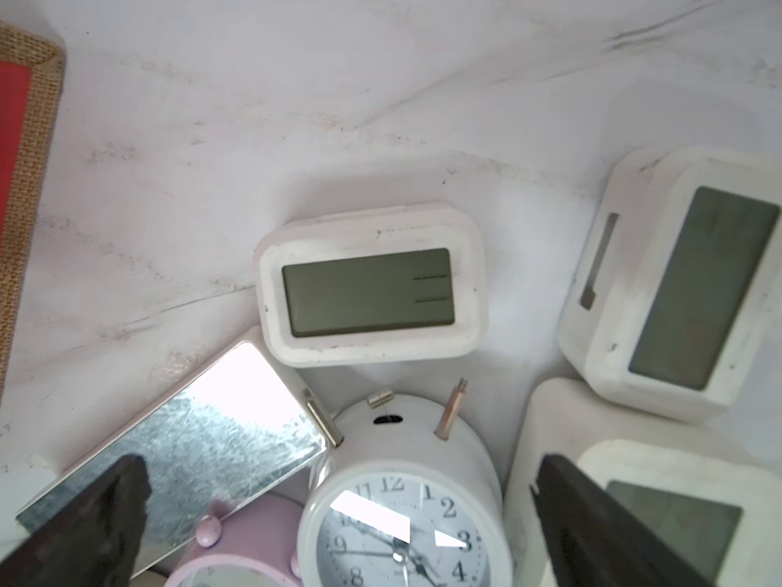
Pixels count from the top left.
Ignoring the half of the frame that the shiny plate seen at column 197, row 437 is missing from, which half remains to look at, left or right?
left

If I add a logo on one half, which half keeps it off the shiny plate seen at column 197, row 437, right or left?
right

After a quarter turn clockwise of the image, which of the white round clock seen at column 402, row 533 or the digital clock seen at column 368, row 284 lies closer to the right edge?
the digital clock

